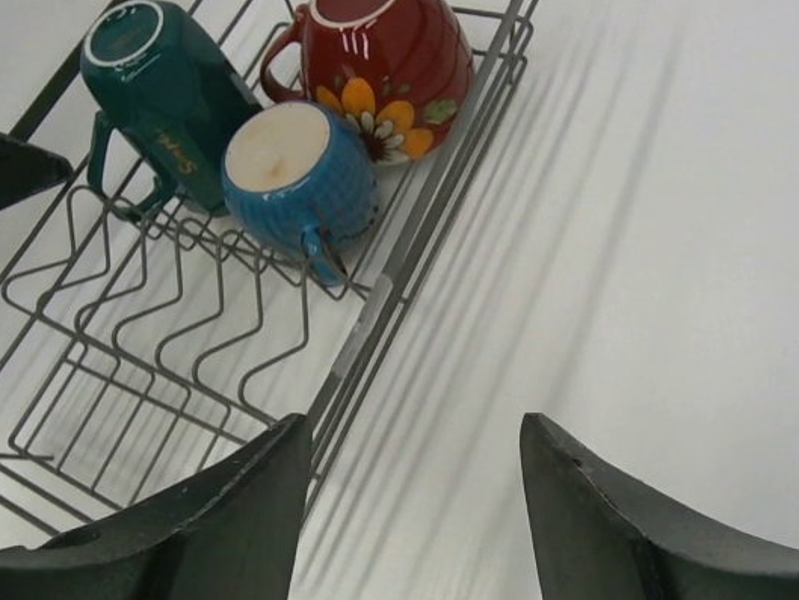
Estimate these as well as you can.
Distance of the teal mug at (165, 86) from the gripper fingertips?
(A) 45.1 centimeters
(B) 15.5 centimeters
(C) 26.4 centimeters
C
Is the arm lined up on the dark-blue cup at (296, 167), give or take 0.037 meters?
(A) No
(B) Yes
A
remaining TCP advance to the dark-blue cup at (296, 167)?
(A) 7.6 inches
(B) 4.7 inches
A
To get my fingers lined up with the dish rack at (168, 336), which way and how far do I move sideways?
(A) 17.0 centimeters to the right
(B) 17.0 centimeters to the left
B
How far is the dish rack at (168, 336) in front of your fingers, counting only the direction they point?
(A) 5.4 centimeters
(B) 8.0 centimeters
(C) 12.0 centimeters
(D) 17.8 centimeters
D
